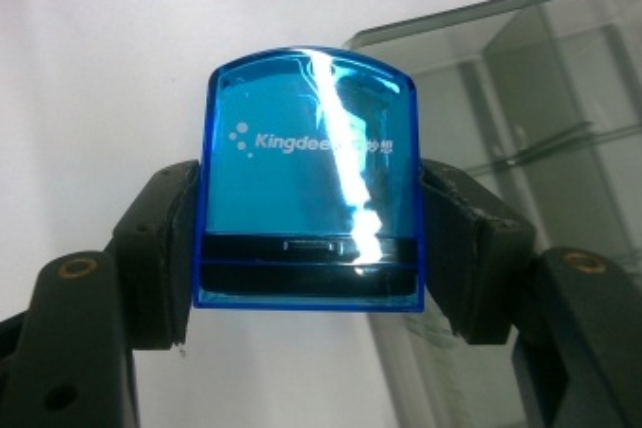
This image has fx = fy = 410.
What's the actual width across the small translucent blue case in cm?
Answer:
4.8 centimetres.
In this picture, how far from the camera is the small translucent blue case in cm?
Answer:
8.9 centimetres.
